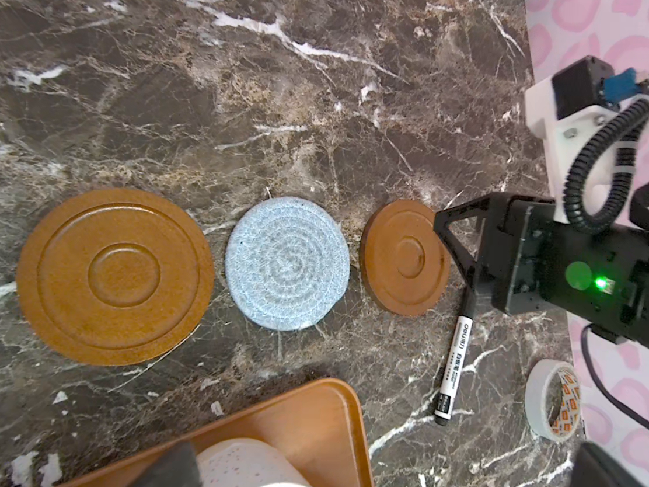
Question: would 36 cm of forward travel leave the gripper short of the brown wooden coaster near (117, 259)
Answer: no

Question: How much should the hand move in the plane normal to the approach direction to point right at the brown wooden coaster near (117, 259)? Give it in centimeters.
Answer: Move 17.5 cm to the left and 4.0 cm down.

